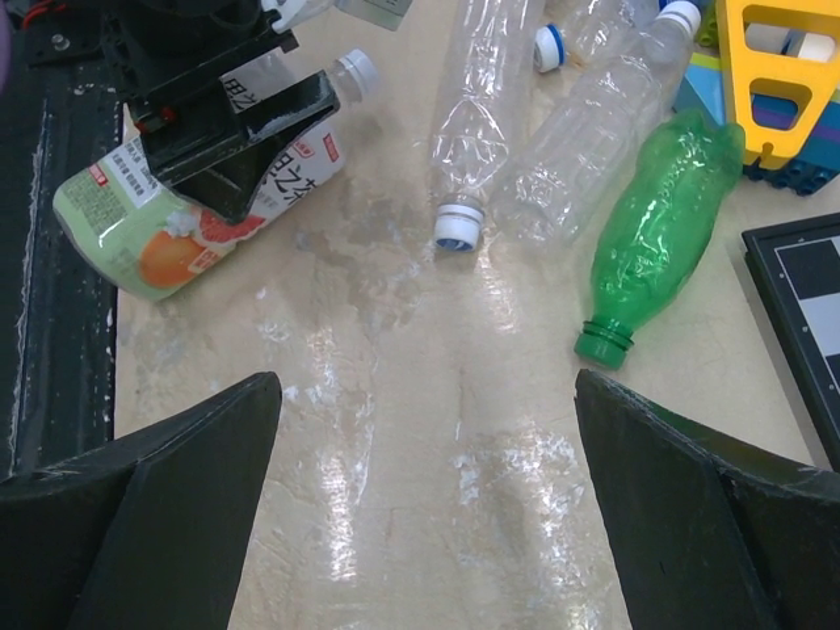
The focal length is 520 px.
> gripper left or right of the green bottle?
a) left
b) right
a
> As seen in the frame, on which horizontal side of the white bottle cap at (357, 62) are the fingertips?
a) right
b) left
a
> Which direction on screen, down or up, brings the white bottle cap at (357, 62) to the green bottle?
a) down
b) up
a
